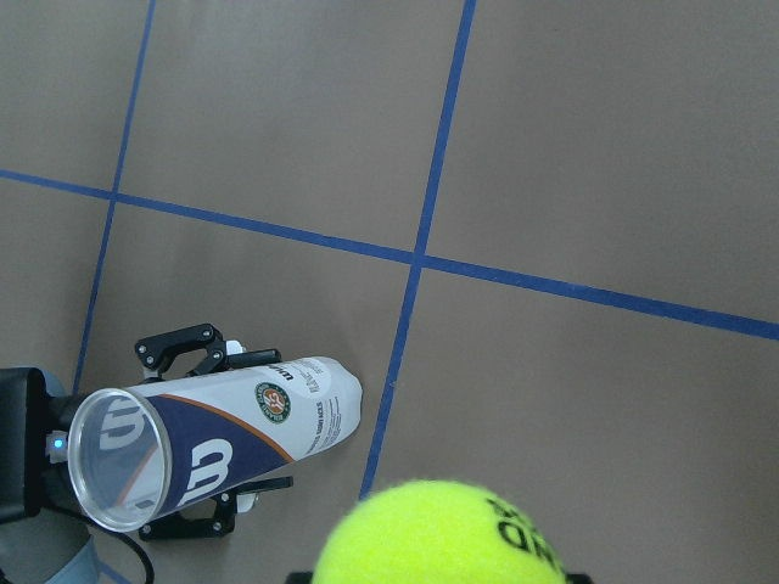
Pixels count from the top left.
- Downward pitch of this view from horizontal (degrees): 61
